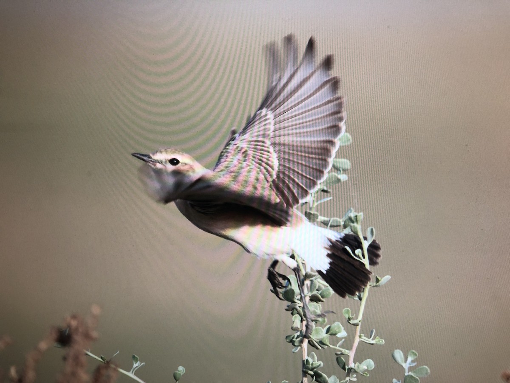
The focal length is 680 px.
I'm about to grab the flying bird. How wide is it? [cm] A rough figure will do. Just the number.
=> 15
Range to the flying bird? [cm] A rough figure will do. Just the number.
=> 41
